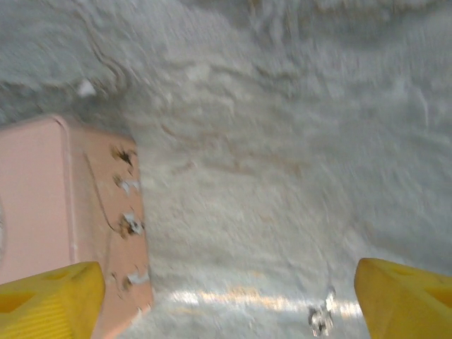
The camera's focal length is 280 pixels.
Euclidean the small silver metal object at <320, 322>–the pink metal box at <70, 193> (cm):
21.3
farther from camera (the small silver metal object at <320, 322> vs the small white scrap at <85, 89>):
small white scrap
